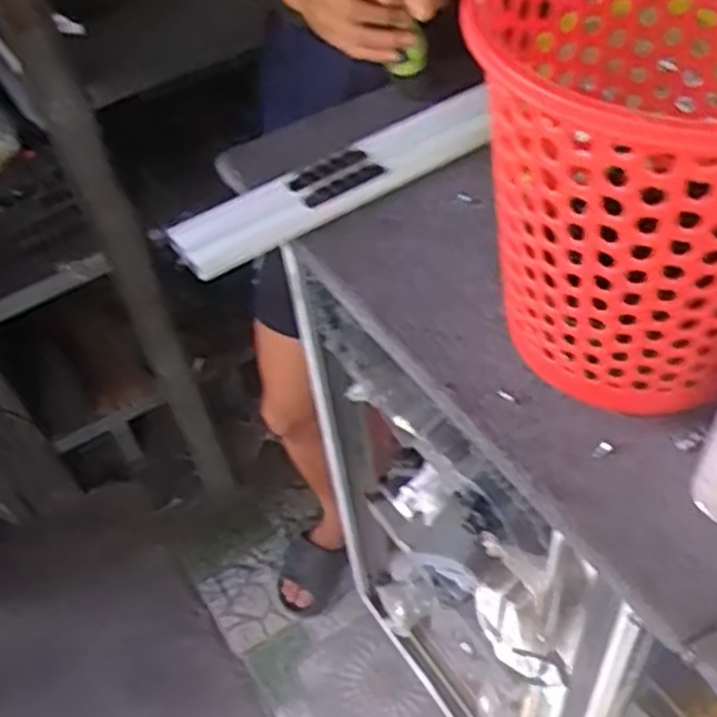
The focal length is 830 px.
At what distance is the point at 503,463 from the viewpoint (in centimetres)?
56.7

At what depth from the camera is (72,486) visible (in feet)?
5.413

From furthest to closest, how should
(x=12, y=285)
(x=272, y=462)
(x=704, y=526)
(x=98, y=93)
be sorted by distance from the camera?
(x=272, y=462), (x=12, y=285), (x=98, y=93), (x=704, y=526)

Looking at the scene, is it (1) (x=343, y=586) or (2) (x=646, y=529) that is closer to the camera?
(2) (x=646, y=529)

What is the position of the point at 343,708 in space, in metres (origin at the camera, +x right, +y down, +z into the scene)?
(-0.027, 0.618, 1.415)

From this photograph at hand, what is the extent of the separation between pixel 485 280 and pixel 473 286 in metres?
0.014

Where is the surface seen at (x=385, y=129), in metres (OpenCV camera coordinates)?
(0.026, -0.206, 0.790)

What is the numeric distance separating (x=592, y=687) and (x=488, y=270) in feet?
1.222

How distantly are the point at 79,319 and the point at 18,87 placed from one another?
1.557ft

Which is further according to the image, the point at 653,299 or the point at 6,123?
the point at 6,123

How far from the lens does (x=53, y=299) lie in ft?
4.462

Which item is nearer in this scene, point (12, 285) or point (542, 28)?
point (542, 28)

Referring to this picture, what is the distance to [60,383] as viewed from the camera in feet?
4.808

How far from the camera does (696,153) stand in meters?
0.386

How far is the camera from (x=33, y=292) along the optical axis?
1.317 meters

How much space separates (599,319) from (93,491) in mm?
1366

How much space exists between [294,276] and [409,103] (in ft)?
0.701

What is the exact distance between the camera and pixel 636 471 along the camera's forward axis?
0.545 meters

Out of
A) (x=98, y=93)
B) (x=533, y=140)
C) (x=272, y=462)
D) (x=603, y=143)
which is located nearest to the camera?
(x=603, y=143)

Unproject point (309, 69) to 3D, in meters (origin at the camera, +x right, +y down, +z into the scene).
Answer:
(-0.058, -0.350, 1.079)

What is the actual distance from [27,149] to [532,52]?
77.8cm

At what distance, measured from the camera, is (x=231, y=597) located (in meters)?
1.548

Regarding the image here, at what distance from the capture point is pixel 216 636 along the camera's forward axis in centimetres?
149.4
